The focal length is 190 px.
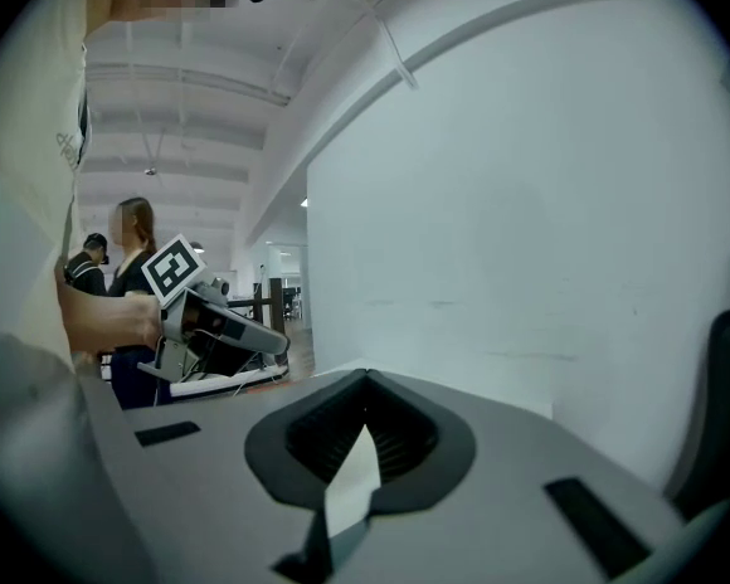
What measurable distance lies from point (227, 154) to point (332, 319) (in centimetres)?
359.3

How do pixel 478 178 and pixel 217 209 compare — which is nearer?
pixel 478 178

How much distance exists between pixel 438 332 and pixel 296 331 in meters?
4.522

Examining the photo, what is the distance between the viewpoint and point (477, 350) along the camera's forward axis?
1.737 ft

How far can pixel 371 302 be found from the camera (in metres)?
0.867

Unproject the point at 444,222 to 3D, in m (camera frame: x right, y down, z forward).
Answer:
(0.267, -0.231, 0.582)

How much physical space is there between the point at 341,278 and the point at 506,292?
0.780 meters

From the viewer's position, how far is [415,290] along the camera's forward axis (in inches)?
27.18

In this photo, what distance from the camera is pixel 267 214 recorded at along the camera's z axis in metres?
2.202

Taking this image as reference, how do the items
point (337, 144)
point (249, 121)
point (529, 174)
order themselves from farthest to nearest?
point (249, 121) → point (337, 144) → point (529, 174)

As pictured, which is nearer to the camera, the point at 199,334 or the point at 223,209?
the point at 199,334

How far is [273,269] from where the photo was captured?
4.547 metres

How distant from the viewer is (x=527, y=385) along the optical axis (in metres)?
0.412

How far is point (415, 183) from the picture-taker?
645mm

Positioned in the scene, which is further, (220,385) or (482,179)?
(220,385)

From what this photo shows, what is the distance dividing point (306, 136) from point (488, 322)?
1.703m

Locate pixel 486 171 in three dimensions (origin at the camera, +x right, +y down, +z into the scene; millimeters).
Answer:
(370, -360, 457)

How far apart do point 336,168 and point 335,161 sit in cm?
5.6

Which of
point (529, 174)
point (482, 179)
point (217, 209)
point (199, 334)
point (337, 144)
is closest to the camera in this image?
point (199, 334)

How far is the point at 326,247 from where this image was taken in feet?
3.732

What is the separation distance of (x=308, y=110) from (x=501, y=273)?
72.77 inches

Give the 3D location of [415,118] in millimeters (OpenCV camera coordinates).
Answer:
(211, -708, 597)

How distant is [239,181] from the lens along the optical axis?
3.057 meters
